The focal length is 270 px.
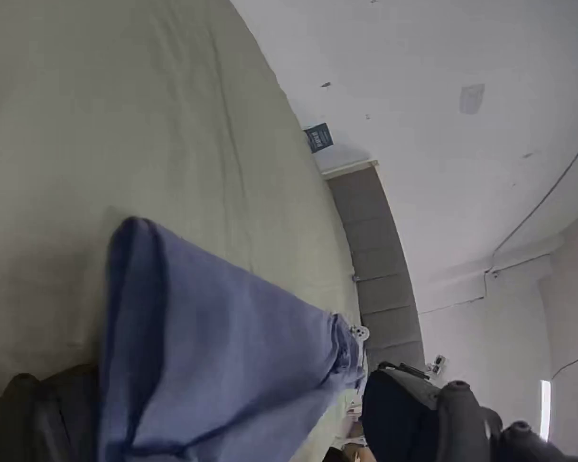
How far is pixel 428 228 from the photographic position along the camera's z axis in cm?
257.3

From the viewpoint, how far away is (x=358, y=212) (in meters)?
1.392

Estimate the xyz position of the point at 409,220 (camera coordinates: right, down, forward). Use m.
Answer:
(1.123, -0.113, 2.365)

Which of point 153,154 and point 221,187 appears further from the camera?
point 221,187

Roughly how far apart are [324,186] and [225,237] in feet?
3.469

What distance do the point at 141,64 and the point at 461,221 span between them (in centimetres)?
306.4

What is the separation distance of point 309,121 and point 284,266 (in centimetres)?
103.6

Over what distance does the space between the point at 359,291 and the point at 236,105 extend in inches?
40.35

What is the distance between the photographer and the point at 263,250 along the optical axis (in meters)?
0.347

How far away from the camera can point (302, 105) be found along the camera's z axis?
3.820ft

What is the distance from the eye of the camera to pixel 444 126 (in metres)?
1.354

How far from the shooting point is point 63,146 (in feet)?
0.344

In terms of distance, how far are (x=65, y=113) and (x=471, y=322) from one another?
17.682 ft

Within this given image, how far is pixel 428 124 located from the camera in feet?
4.392

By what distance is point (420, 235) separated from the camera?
2.727 m

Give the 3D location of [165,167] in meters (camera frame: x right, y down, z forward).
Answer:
(-0.095, -0.052, 0.192)

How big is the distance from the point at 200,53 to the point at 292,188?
0.356 metres

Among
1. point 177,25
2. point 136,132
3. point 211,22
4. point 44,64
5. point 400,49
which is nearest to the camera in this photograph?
point 44,64

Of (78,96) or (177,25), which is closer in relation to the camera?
(78,96)

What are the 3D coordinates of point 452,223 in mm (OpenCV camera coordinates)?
(1742, -102, 2561)

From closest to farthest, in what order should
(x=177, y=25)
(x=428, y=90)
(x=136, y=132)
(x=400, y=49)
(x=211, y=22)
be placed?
1. (x=136, y=132)
2. (x=177, y=25)
3. (x=211, y=22)
4. (x=400, y=49)
5. (x=428, y=90)

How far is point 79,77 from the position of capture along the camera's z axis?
0.120m

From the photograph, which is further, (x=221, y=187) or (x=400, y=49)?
(x=400, y=49)
